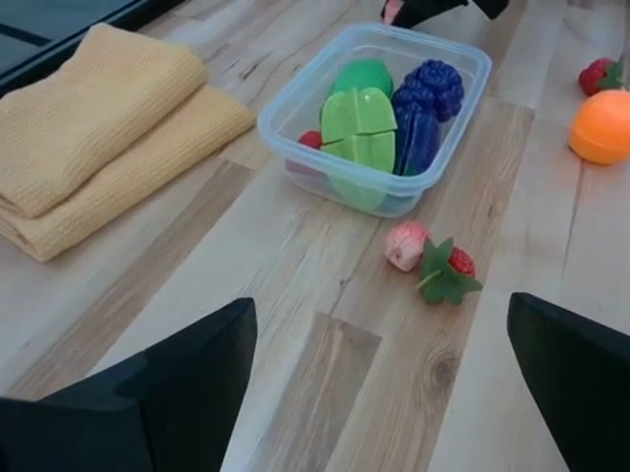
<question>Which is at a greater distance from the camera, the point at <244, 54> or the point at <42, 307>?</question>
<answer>the point at <244, 54></answer>
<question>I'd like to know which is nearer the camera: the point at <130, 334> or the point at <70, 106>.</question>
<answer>the point at <130, 334></answer>
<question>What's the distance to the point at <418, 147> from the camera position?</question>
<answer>28.8 cm</answer>
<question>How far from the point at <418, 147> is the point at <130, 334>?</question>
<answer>21.3 cm</answer>
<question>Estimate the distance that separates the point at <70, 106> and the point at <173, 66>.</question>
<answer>8.1 cm</answer>
